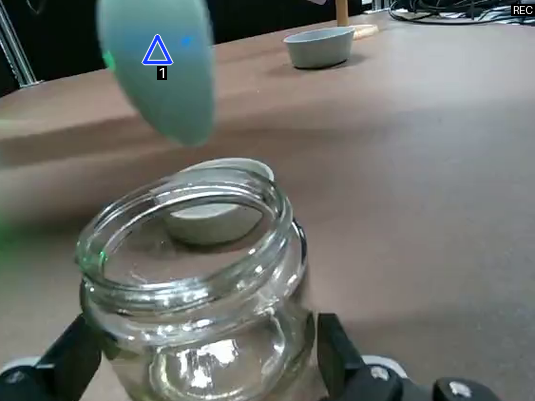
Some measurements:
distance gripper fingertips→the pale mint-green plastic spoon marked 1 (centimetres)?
About 13.2 cm straight-line.

